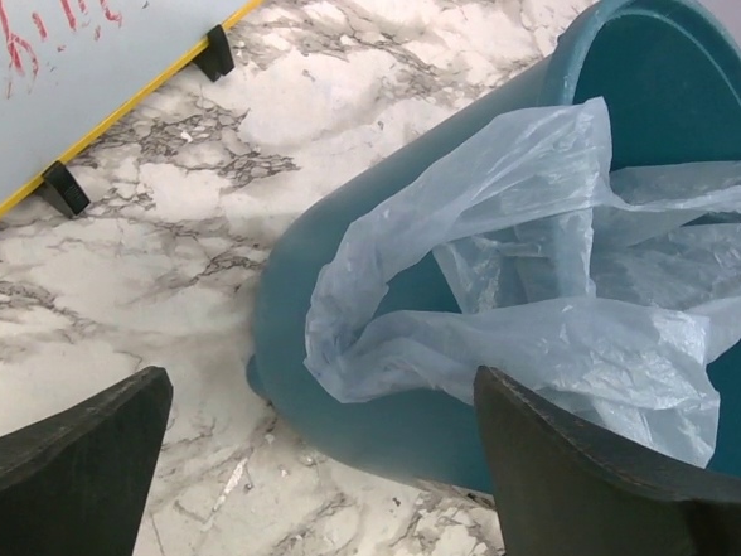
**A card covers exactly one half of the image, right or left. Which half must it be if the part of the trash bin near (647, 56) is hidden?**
right

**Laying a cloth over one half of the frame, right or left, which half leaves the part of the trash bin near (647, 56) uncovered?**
left

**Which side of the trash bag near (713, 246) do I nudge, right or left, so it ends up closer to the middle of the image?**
right

